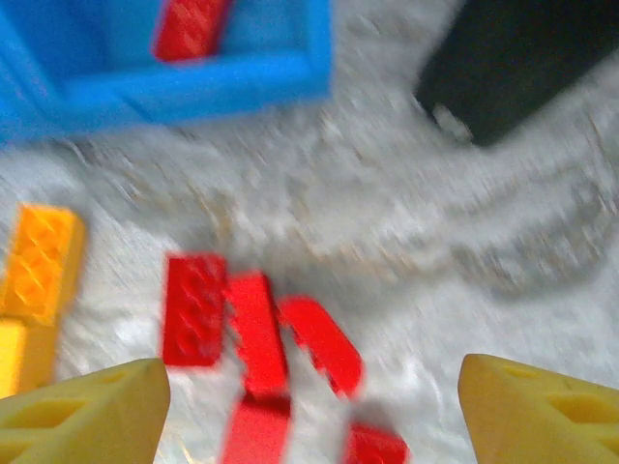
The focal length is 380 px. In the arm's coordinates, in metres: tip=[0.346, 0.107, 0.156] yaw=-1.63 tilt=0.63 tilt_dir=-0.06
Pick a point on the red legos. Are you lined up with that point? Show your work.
Red legos: pixel (256, 338)
Going straight down, the gripper lands at: (315, 337)
Error right in the picture ~ -0.030 m
Error up in the picture ~ 0.000 m
Picture right, in the arm's axes = (cos(yaw), sin(yaw)) = (cos(-1.63), sin(-1.63)) = (-0.059, -0.998)
Picture up, in the arm's axes = (-sin(yaw), cos(yaw)) = (0.998, -0.059)
Move = error right * picture right + error up * picture up = -0.030 * (-0.059, -0.998) + 0.000 * (0.998, -0.059) = (0.002, 0.030) m
Target = tip + move = (0.346, 0.107) + (0.002, 0.030) = (0.348, 0.137) m
Distance to move = sqrt(0.002**2 + 0.030**2) = 0.030 m
Lined up (within 0.02 m)? 0.030 >= 0.02, so no
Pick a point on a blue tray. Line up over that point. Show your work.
Blue tray: pixel (193, 92)
Going straight down, the gripper lands at: (315, 337)
Error right in the picture ~ -0.061 m
Error up in the picture ~ 0.130 m
Picture right, in the arm's axes = (cos(yaw), sin(yaw)) = (cos(-1.63), sin(-1.63)) = (-0.059, -0.998)
Picture up, in the arm's axes = (-sin(yaw), cos(yaw)) = (0.998, -0.059)
Move = error right * picture right + error up * picture up = -0.061 * (-0.059, -0.998) + 0.130 * (0.998, -0.059) = (0.133, 0.053) m
Target = tip + move = (0.346, 0.107) + (0.133, 0.053) = (0.479, 0.160) m
Distance to move = sqrt(0.133**2 + 0.053**2) = 0.143 m
Lined up already (within 0.02 m)? 0.143 >= 0.02, so no
